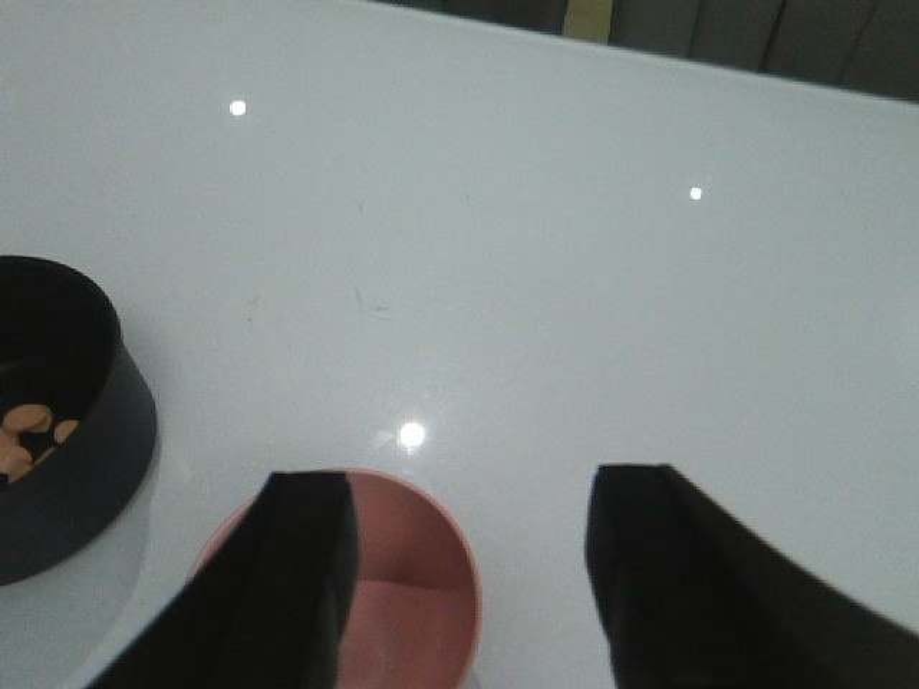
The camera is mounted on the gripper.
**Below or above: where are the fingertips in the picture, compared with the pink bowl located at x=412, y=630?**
Above.

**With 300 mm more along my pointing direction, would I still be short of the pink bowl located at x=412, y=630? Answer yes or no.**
No.

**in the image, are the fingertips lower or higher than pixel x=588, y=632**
Higher.

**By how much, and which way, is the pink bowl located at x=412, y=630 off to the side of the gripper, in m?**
0.025 left

